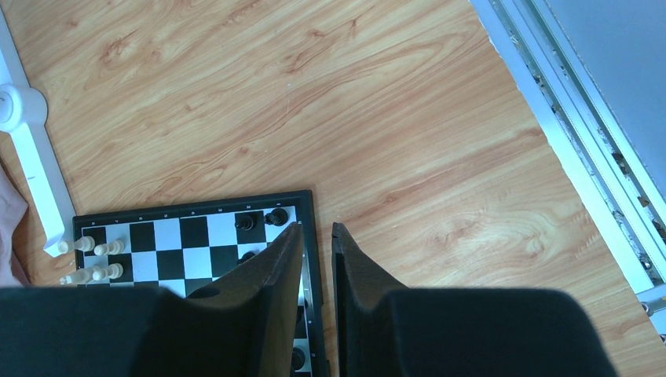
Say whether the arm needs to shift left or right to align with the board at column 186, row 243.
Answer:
Hmm, left.
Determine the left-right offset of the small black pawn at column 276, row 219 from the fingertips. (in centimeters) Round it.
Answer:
From here, 4 centimeters left.
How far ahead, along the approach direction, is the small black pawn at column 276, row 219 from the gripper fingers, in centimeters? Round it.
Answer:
Estimated 10 centimeters.
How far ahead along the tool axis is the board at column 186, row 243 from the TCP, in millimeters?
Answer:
100 millimeters ahead.
